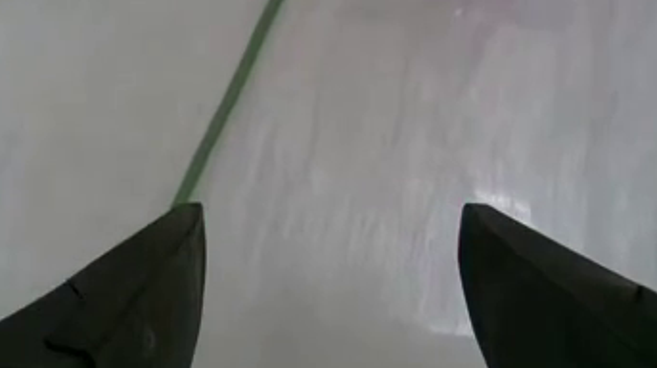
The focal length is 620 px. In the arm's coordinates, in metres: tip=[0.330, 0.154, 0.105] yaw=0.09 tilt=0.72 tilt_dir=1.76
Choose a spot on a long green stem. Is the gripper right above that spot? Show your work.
Long green stem: at (249, 50)
Going straight down, the gripper lands at: (340, 294)
Offset right in the image ≈ -0.031 m
Offset up in the image ≈ 0.090 m
Image right, in the arm's axes = (cos(yaw), sin(yaw)) = (cos(0.09), sin(0.09)) = (0.996, 0.090)
Image up, in the arm's axes = (-sin(yaw), cos(yaw)) = (-0.090, 0.996)
Move = offset right × image right + offset up × image up = -0.031 × (0.996, 0.090) + 0.090 × (-0.090, 0.996) = (-0.039, 0.087) m
Target = tip + move = (0.330, 0.154) + (-0.039, 0.087) = (0.291, 0.241) m
Length of the move = √((-0.039)² + 0.087²) = 0.095 m
Lined up (within 0.02 m)? 0.095 ≥ 0.02, so no
